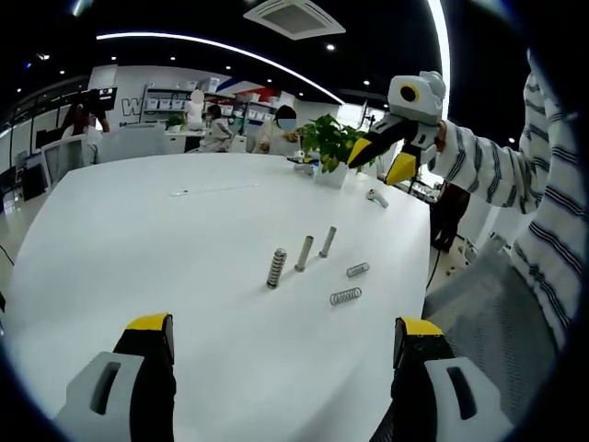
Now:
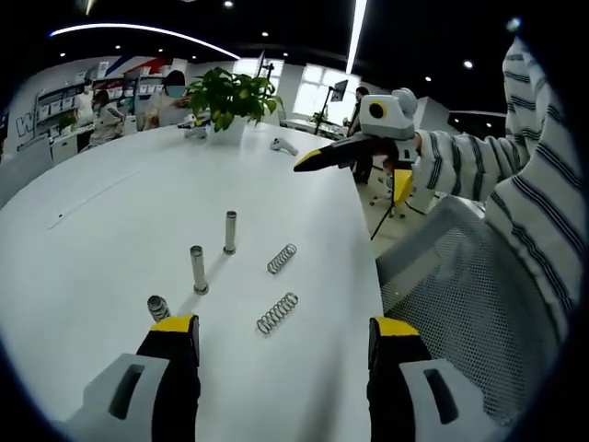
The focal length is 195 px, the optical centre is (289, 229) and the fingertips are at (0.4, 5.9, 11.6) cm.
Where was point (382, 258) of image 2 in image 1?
[431, 295]
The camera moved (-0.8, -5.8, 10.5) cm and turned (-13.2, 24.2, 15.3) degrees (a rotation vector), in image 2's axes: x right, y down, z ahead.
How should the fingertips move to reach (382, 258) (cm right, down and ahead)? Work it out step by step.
Same point in image 1: (431, 295)
Lens distortion: too large to triangulate
Estimated depth ≈ 29.8 cm
Right of the camera ≈ 15.6 cm
Down from the camera ≈ 4.9 cm
From the fingertips = (right, down, depth) - fingertips = (15.6, 4.9, 29.8) - (0.4, 5.9, 11.6) = (15.2, -1.0, 18.2) cm
Would closing now pinch that exact spot? no
